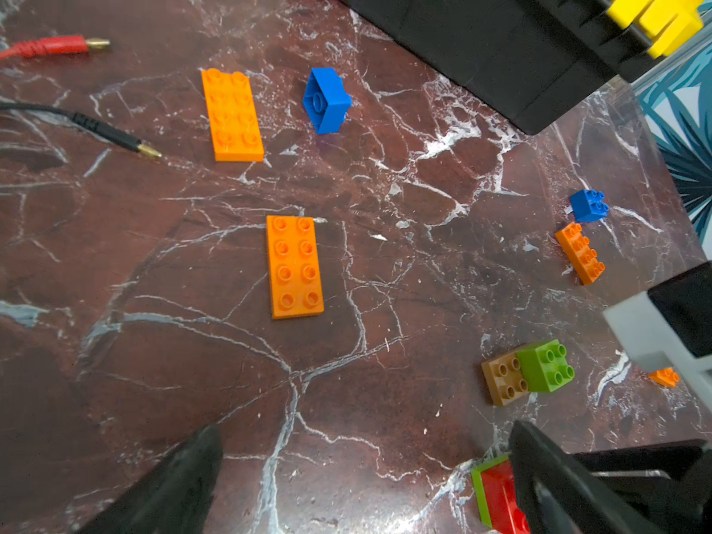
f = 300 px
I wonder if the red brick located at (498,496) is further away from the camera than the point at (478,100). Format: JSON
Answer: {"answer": false}
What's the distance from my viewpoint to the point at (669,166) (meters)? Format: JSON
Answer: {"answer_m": 0.594}
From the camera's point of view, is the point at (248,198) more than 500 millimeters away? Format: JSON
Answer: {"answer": false}
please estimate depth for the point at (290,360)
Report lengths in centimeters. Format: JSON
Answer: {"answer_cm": 18.8}
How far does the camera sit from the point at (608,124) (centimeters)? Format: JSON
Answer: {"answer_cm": 50.5}
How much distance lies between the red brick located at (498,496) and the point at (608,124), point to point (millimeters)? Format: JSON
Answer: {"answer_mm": 596}
